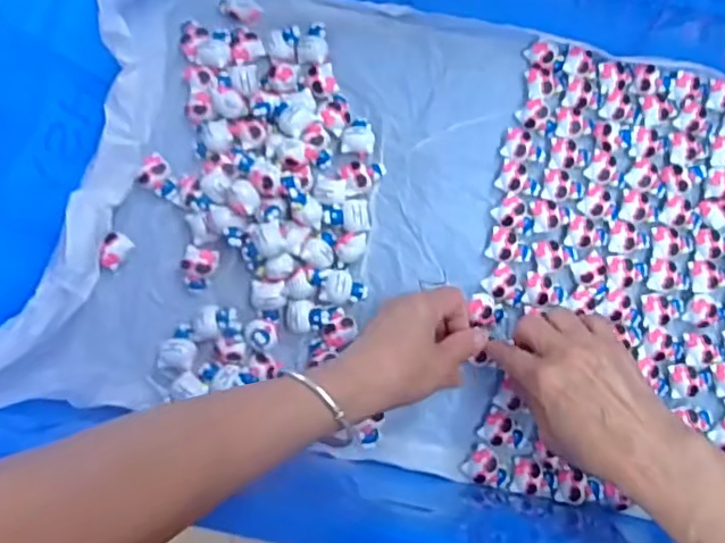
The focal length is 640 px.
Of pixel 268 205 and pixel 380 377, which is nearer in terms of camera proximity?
pixel 380 377

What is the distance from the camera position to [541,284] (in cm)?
47.6

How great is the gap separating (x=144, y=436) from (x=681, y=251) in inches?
15.32

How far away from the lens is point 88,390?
50.2 cm

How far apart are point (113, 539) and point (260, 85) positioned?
35.1 cm

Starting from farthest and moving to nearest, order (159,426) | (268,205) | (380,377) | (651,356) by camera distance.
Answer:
(268,205), (651,356), (380,377), (159,426)

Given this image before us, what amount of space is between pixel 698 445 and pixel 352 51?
400mm

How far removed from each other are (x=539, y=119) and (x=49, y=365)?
405mm

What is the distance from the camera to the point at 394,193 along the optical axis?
1.701ft

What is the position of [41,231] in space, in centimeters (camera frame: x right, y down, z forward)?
(-21.9, -3.1, 50.5)

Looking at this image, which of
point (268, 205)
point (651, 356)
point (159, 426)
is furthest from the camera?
point (268, 205)

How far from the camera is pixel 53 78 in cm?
48.7

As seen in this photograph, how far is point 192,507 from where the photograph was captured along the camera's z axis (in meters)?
0.33

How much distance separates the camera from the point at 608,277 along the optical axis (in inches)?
18.72

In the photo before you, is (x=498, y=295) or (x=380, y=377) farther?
(x=498, y=295)

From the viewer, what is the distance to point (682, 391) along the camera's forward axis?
0.45 metres

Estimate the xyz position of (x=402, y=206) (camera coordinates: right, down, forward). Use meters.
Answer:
(0.036, -0.054, 0.517)

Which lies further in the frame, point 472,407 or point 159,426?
point 472,407

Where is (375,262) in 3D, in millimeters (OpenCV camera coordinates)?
(14, -8, 517)

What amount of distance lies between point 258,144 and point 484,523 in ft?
1.08

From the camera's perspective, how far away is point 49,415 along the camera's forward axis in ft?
1.60

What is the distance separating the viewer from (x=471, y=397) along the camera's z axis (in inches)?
19.35

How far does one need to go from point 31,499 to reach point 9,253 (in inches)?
9.92
